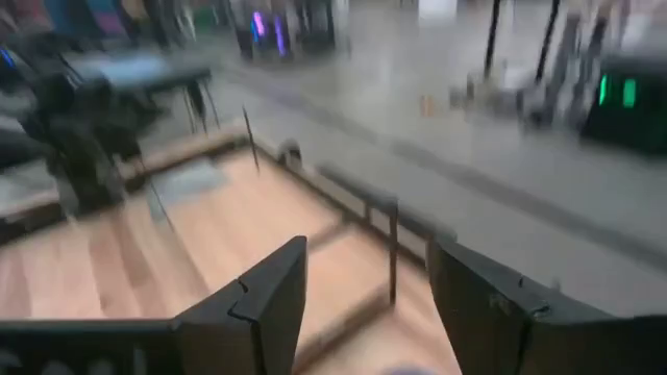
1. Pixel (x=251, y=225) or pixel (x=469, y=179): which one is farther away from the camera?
pixel (x=469, y=179)
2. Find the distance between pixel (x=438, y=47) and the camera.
4.67 m
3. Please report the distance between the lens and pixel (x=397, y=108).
3.21 m
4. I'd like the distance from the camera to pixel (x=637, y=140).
2.12 m
